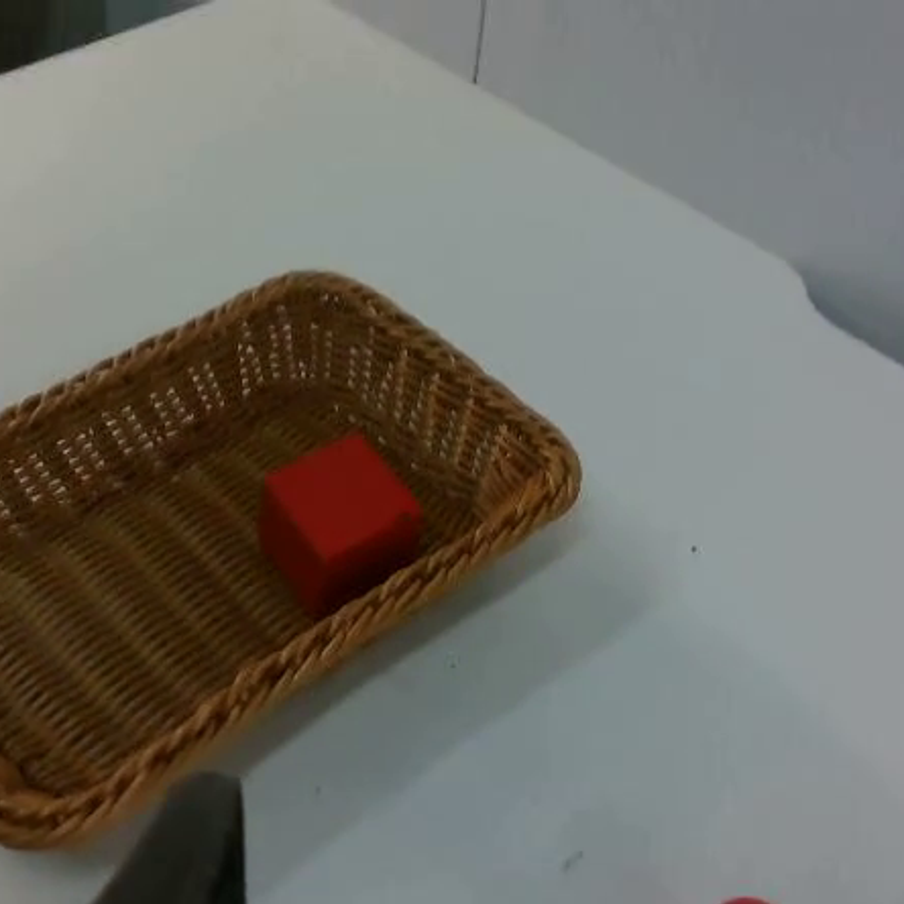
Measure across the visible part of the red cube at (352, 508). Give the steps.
Real span ≈ 6.4 cm
Opposite edges: (275, 562), (395, 479)
Span in pixels = √((395 - 275)² + (562 - 479)²) = 146 px
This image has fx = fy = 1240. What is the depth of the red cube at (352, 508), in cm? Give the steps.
Distance = focal length × real span / span in pixels = 1240 × 6.4 / 146 = 54.4 cm
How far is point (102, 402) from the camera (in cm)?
56.6
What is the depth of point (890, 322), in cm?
70.5
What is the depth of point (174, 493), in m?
0.589
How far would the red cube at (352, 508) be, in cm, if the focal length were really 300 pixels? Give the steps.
Distance = focal length × real span / span in pixels = 300 × 6.4 / 146 = 13.2 cm
